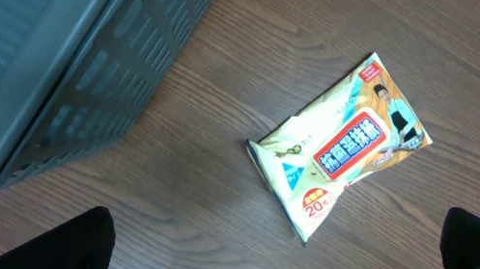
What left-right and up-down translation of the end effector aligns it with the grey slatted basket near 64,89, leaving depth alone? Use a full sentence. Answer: Along its own axes, the gripper should go toward the grey slatted basket near 64,89 by 100 mm to the left and 17 mm up.
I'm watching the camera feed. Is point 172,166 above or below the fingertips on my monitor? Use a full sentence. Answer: Point 172,166 appears above the fingertips in the image.
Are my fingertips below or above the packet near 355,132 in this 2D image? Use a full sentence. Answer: In the 2D image, the fingertips are below the packet near 355,132.
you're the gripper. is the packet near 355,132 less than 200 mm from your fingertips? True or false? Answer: false
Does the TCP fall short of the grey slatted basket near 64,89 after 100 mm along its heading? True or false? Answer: false
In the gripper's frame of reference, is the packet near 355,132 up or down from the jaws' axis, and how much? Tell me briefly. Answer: It's 108 mm down.
